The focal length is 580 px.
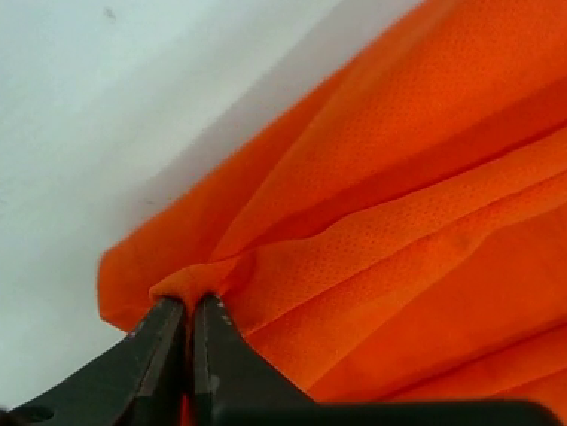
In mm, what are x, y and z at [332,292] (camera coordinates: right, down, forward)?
(14, 23, 172)

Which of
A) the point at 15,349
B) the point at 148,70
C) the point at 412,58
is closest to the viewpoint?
the point at 412,58

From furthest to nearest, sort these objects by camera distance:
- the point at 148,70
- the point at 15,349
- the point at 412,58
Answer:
the point at 15,349
the point at 148,70
the point at 412,58

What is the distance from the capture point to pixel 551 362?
20.0cm

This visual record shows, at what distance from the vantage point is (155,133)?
191 millimetres

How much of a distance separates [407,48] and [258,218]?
0.062 metres

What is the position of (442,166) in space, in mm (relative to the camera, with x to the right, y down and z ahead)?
(45, -13, 174)

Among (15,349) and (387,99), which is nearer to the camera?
(387,99)

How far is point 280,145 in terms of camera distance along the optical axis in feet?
0.608

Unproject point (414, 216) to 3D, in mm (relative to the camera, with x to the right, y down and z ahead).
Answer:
(36, 1, 168)

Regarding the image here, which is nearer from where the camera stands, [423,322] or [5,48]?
[5,48]

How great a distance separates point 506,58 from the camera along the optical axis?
16.3cm

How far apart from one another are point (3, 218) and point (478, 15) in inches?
6.64

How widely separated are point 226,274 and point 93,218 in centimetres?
7.2

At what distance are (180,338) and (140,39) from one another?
103 millimetres

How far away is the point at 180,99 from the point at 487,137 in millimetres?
92

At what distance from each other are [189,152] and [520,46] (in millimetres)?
100

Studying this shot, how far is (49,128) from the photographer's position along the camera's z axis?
0.630ft

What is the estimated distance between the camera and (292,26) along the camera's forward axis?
0.178 metres

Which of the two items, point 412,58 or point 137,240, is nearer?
point 412,58

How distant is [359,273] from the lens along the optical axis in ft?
0.564

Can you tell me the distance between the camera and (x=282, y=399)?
0.080 metres

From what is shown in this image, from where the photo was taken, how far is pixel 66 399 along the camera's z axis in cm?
7.5
